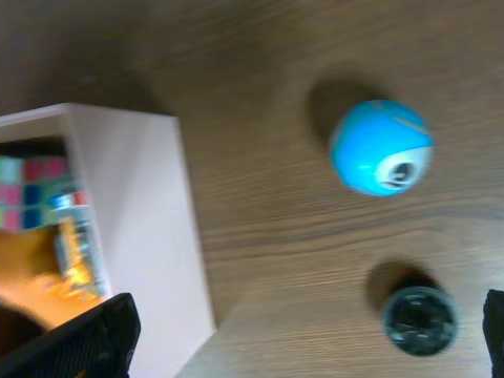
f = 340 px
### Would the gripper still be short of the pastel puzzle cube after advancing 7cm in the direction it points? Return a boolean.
true

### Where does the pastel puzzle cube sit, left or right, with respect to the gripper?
In the photo, the pastel puzzle cube is found to the left of the gripper.

